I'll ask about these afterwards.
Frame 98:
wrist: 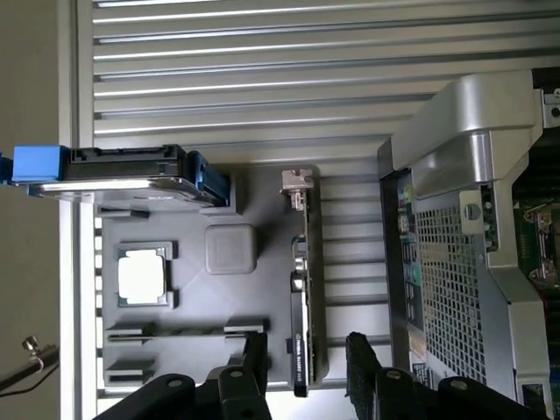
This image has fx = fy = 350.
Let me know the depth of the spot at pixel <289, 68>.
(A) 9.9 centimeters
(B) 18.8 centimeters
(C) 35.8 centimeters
C
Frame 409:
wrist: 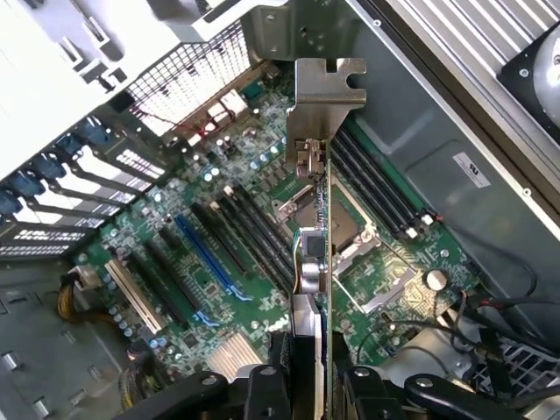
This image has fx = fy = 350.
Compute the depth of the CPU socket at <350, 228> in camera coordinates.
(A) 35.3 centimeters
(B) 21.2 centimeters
A
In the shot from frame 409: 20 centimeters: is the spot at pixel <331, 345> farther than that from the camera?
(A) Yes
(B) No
B
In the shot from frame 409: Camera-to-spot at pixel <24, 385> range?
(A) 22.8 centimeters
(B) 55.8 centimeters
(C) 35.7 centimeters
A
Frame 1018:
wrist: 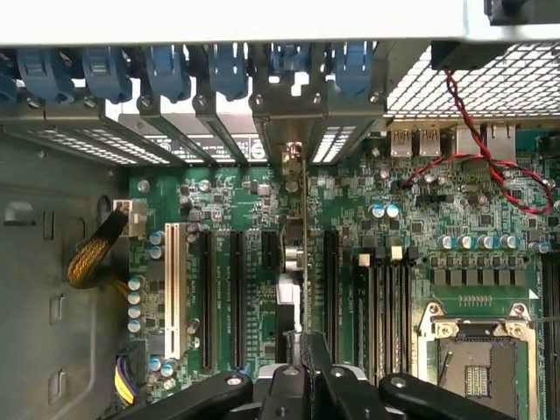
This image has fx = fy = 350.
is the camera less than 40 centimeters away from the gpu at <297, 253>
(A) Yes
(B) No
A
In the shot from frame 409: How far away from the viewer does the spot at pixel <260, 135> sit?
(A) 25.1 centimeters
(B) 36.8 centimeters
B
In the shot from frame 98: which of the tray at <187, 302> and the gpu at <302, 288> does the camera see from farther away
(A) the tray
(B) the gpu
A
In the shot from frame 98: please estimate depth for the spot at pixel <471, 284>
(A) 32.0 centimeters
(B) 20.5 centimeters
B
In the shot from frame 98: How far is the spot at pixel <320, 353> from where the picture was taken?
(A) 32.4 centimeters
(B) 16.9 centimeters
A
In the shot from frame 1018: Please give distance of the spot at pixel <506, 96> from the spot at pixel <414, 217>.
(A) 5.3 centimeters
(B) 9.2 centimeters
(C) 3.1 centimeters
B
